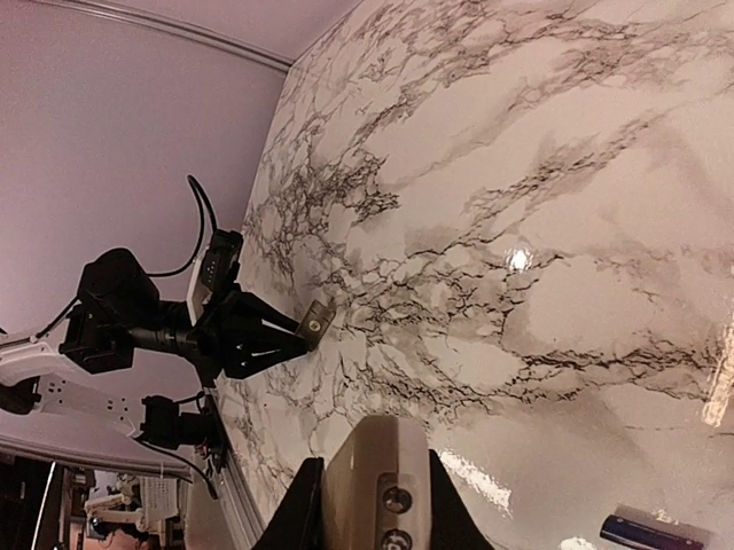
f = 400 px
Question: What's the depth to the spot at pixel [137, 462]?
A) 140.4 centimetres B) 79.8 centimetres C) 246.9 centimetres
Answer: B

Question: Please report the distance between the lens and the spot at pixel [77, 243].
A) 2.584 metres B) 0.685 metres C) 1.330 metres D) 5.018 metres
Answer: B

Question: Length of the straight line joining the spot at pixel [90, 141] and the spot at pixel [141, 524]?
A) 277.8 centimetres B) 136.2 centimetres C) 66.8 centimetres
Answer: B

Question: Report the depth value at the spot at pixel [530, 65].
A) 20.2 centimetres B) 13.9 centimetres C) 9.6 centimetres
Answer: A

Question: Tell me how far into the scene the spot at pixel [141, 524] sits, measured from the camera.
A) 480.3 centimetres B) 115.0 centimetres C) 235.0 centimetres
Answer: B

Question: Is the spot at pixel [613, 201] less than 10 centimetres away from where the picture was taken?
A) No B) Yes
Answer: A

